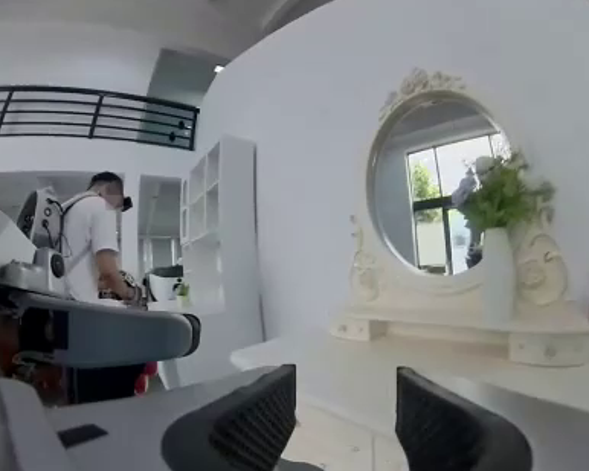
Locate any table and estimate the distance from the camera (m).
x=508, y=374, 0.27 meters
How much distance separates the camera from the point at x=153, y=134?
3.36 meters
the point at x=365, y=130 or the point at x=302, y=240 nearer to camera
The point at x=365, y=130
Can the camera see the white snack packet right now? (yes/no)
No
